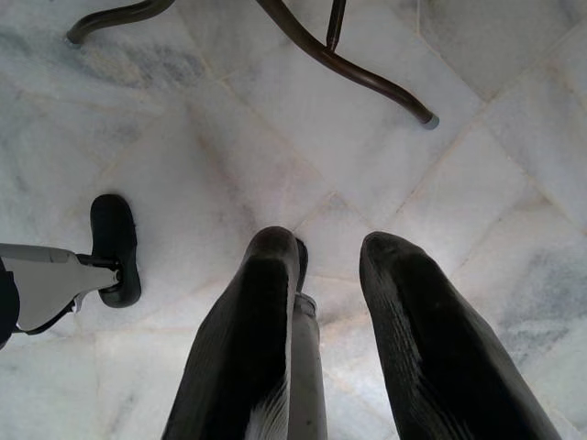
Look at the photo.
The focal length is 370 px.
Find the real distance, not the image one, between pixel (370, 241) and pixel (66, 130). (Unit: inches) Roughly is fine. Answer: Around 28 inches
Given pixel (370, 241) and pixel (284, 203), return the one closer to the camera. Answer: Pixel (370, 241)
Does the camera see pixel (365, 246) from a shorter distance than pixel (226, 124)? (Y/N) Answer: Y
